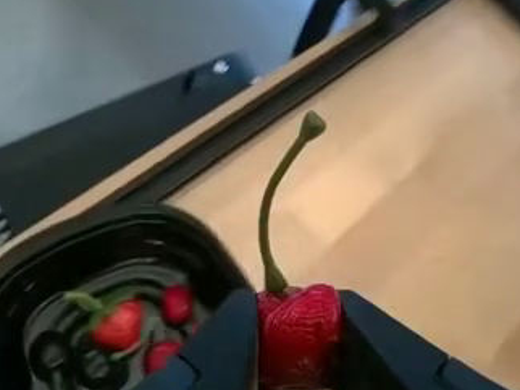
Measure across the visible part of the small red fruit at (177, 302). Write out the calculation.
Physical size ≈ 2.5 cm
Endpoints: (177, 285), (177, 326)
Size in pixels = 326 - 285 = 41 px
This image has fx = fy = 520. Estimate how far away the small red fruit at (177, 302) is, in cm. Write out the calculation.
Depth = focal length × physical size / size in pixels = 520 × 2.5 / 41 = 31.7 cm
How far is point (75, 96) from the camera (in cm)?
137.0
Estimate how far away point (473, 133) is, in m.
0.471
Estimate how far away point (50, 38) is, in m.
1.427
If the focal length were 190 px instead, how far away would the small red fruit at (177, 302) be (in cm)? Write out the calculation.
Depth = focal length × physical size / size in pixels = 190 × 2.5 / 41 = 11.6 cm
